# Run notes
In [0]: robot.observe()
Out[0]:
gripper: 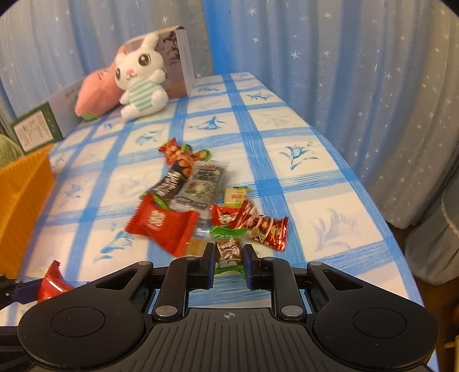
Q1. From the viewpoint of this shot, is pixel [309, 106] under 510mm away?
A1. no

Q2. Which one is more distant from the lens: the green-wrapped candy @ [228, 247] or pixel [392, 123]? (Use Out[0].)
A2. pixel [392, 123]

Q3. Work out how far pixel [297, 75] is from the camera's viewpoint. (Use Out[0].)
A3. about 589mm

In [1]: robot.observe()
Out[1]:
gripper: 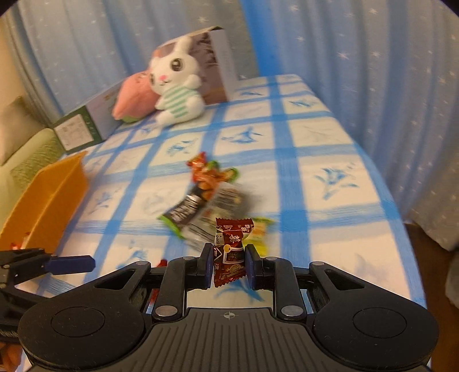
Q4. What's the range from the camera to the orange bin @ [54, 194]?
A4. about 264mm

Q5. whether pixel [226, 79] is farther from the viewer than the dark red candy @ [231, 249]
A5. yes

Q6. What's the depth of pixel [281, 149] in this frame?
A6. about 291mm

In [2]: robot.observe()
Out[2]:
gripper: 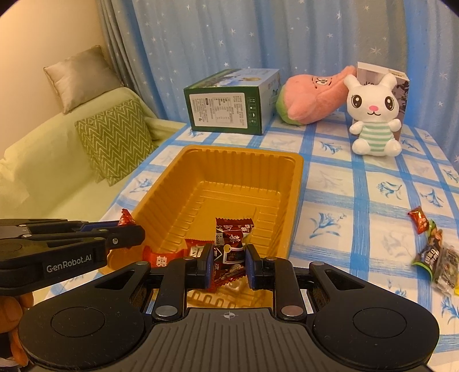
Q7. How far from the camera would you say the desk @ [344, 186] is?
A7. about 346mm

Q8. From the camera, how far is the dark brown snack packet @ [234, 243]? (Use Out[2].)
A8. about 138mm

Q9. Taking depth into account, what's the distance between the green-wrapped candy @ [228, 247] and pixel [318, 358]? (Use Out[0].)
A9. about 107mm

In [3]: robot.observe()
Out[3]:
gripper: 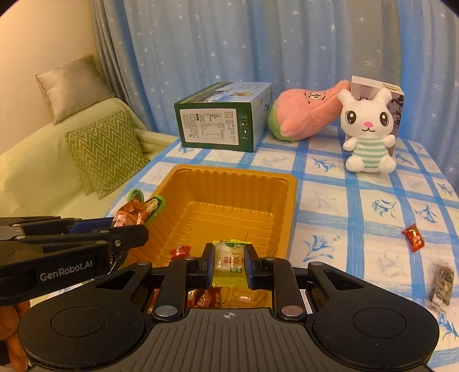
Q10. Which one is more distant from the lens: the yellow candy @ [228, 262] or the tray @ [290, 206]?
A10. the tray

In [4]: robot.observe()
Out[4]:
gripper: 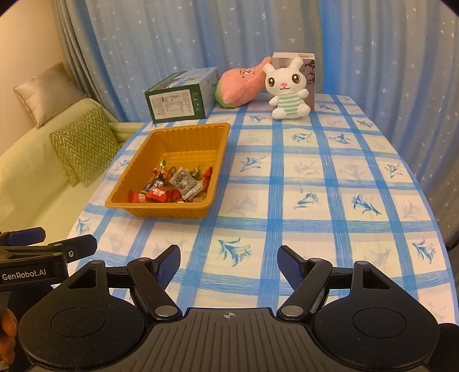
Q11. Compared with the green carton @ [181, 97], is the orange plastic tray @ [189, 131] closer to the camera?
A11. yes

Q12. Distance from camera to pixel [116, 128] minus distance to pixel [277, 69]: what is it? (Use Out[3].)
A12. about 336mm

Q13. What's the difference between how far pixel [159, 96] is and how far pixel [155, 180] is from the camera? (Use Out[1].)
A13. about 203mm

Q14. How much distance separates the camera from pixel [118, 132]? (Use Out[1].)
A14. about 532mm

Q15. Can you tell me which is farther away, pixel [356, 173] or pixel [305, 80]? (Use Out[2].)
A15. pixel [305, 80]

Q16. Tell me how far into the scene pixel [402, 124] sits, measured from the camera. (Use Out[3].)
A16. about 512mm

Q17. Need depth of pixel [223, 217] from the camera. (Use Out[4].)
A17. about 387mm

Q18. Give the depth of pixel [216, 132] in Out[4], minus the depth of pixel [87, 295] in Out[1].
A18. 455mm

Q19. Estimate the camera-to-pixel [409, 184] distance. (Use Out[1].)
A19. about 658mm

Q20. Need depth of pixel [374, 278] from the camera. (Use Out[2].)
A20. about 221mm

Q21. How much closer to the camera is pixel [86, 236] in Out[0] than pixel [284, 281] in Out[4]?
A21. 65mm

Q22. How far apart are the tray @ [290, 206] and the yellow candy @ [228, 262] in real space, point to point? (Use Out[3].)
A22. about 173mm

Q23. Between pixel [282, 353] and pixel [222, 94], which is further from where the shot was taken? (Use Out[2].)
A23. pixel [222, 94]

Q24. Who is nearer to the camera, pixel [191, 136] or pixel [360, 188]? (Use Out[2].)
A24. pixel [360, 188]

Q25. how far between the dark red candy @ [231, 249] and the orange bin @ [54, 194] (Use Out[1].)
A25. about 314mm

